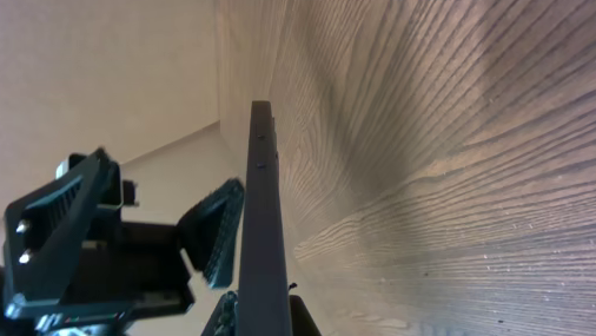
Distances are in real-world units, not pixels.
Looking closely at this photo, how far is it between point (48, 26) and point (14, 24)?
0.038m

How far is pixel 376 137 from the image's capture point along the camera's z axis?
1.205 feet

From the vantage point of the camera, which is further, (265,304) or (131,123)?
(131,123)

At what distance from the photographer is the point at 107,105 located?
2.195 feet

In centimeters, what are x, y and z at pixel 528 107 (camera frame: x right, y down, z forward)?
(12.7, -3.3, 22.0)

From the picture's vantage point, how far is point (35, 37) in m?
0.460

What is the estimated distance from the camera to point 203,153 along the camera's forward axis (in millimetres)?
1002

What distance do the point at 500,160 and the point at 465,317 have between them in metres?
0.206

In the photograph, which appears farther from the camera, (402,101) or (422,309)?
(422,309)

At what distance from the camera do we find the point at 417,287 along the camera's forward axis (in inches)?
17.68

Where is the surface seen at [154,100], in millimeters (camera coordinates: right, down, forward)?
(-284, -133, 740)

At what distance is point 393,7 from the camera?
0.880 feet

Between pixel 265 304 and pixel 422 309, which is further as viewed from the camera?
pixel 422 309

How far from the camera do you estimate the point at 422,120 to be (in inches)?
11.87

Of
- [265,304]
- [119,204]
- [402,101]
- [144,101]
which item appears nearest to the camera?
[265,304]

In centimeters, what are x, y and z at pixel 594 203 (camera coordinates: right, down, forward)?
(15.9, 1.9, 21.4)

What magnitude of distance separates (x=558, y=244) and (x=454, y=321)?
20.2cm

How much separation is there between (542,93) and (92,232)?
0.285 meters

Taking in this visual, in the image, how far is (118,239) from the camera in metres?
0.256

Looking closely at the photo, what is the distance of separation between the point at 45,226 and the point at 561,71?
27.9cm

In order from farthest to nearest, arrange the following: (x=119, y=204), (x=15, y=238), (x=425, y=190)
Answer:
1. (x=425, y=190)
2. (x=119, y=204)
3. (x=15, y=238)

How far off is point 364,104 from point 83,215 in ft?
0.838

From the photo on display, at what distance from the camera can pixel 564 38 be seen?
18.7 cm
